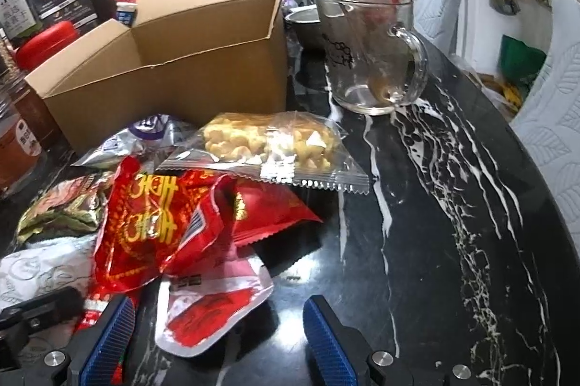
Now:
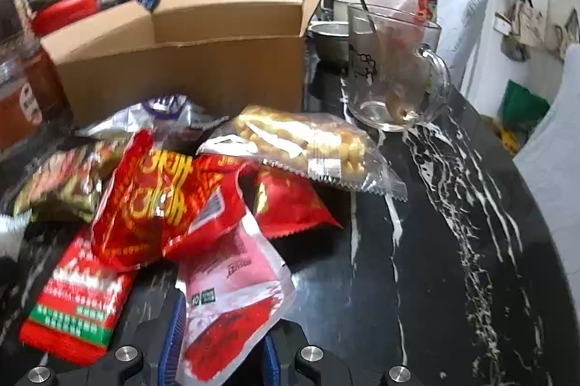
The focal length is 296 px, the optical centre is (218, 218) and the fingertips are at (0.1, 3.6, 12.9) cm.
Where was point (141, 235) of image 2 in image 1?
[139, 257]
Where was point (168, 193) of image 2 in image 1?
[157, 215]
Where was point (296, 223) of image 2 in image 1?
[275, 224]
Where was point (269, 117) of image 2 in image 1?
[230, 125]
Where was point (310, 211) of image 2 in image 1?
[289, 210]
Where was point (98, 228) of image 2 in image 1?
[100, 256]
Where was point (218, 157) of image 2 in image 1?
[200, 171]
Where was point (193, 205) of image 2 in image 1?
[183, 220]
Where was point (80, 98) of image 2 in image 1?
[71, 127]
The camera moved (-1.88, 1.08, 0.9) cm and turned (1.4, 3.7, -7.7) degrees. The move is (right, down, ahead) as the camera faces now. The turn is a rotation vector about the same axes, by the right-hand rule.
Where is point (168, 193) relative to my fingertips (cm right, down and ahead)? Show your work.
In image 1: (157, 215)
Lens distortion: small
Corrected for the turn = (157, 215) rotated by (-1.4, -3.7, 7.7) degrees = (137, 213)
Disparity in x = 137 - 168 = -31 px
Pixels from centre = 137 - 218 = -81 px
Depth = (focal length * move right - pixels from centre * move ahead) / disparity = (296 * (-1.88) - (-81) * 0.9) / (-31) = (-556.48 - (-72.9)) / (-31) = -483.58 / (-31) = 15.6 cm
Right of the camera = (x - centre x) * depth / focal length = (168 - 218) * 15.6 / 296 = -2.6 cm
Down from the camera = (y - centre y) * depth / focal length = (193 - 218) * 15.6 / 296 = -1.3 cm
From the fingertips = (right, down, depth) - fingertips = (-2.6, -1.3, 15.6) - (0.1, 3.6, 12.9) = (-2.7, -4.9, 2.7) cm
Would closing now pinch that exact spot? no
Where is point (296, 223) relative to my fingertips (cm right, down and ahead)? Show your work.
In image 1: (275, 224)
Lens distortion: small
Corrected for the turn = (275, 224) rotated by (-1.4, -3.7, 7.7) degrees = (254, 237)
Disparity in x = 254 - 296 = -42 px
Pixels from centre = 254 - 218 = 36 px
Depth = (focal length * move right - pixels from centre * move ahead) / disparity = (296 * (-1.88) - 36 * 0.9) / (-42) = (-556.48 - 32.4) / (-42) = -588.88 / (-42) = 14.0 cm
Right of the camera = (x - centre x) * depth / focal length = (296 - 218) * 14.0 / 296 = 3.7 cm
Down from the camera = (y - centre y) * depth / focal length = (223 - 218) * 14.0 / 296 = 0.2 cm
From the fingertips = (right, down, depth) - fingertips = (3.7, 0.2, 14.0) - (0.1, 3.6, 12.9) = (3.6, -3.4, 1.1) cm
Would closing now pinch that exact spot? no
